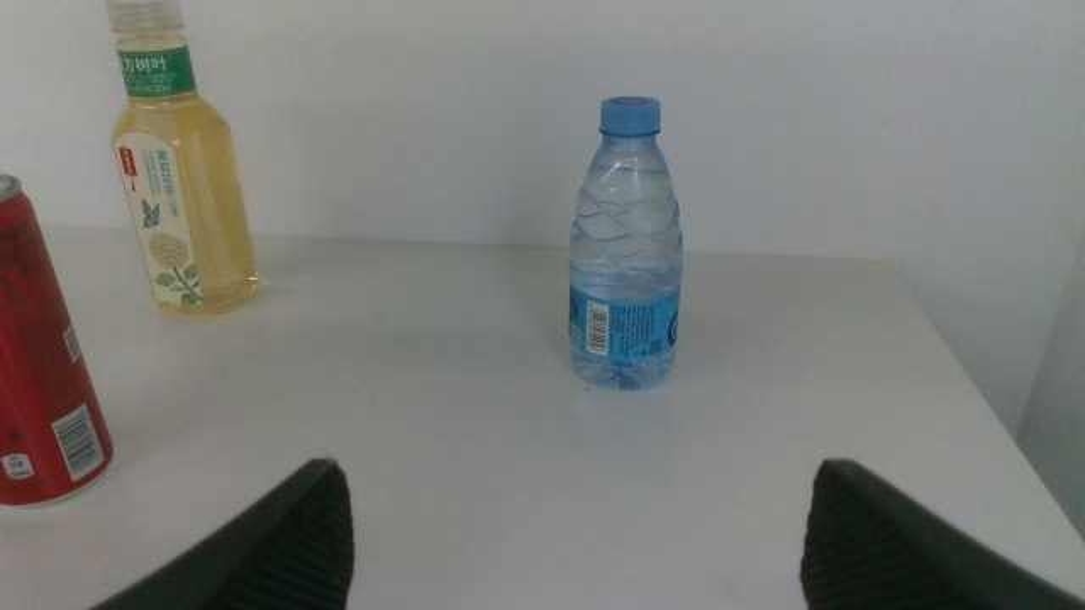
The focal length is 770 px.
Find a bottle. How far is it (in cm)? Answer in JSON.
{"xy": [628, 231], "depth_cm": 40.8}
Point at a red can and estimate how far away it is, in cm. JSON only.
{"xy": [55, 438], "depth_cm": 35.4}
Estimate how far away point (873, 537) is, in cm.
9.7
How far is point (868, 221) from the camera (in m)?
0.612
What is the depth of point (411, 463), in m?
0.392
